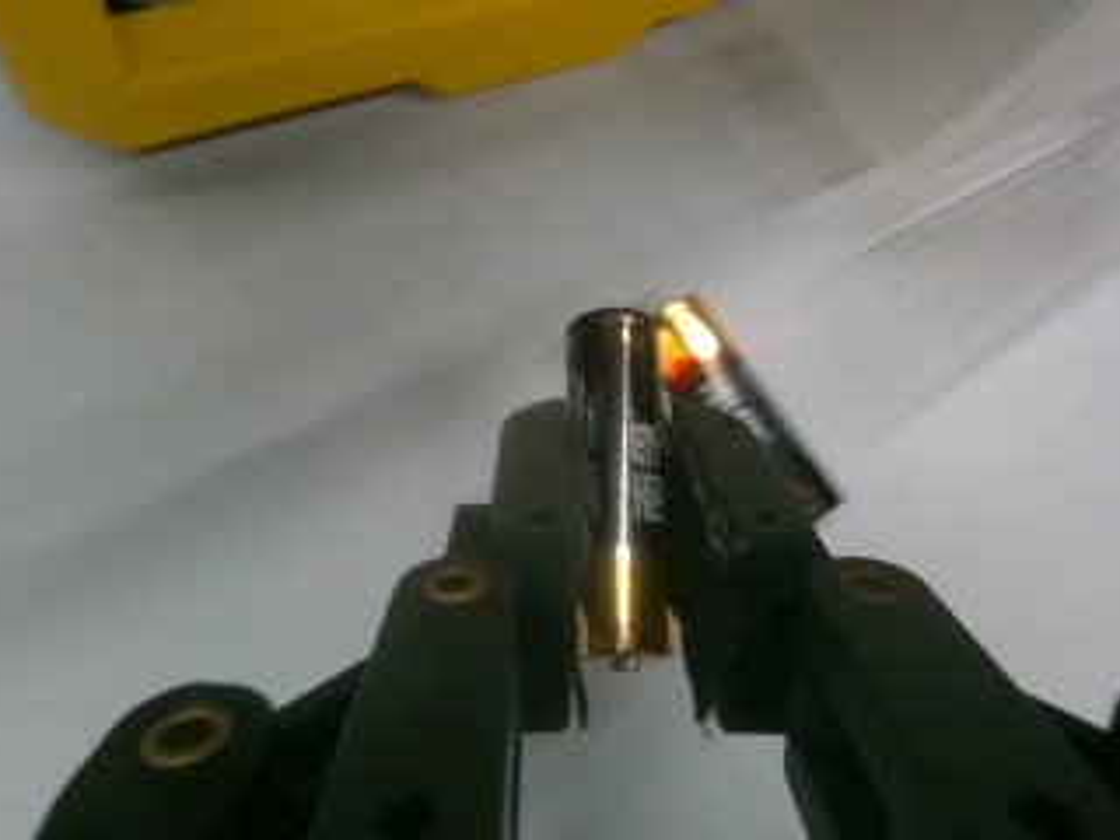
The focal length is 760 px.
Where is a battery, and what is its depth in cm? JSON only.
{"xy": [614, 386], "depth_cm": 9.2}
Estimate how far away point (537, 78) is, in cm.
18.2
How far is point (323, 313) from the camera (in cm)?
14.5
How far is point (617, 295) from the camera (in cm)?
16.2
